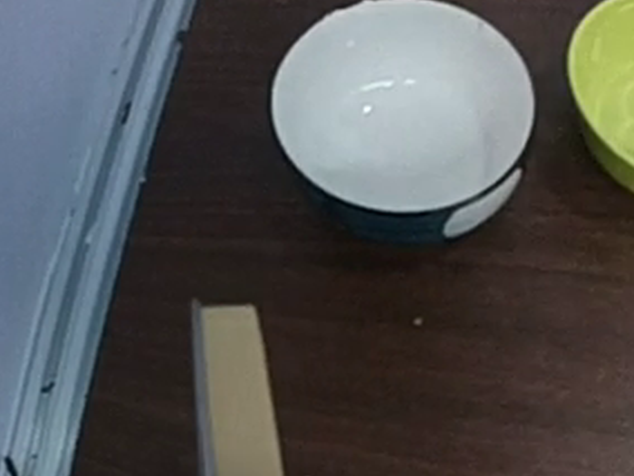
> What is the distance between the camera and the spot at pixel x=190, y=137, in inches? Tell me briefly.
From the lens, the spot at pixel x=190, y=137 is about 16 inches away.
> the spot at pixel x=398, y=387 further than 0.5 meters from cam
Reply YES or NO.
NO
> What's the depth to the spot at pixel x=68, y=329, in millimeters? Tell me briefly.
The spot at pixel x=68, y=329 lies at roughly 393 millimeters from the camera.
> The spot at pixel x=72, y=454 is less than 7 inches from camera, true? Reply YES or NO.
NO
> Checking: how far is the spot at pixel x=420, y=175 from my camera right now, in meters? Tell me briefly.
The spot at pixel x=420, y=175 is at a depth of 0.35 meters.
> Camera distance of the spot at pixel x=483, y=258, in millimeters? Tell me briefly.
In camera coordinates, the spot at pixel x=483, y=258 has a depth of 345 millimeters.
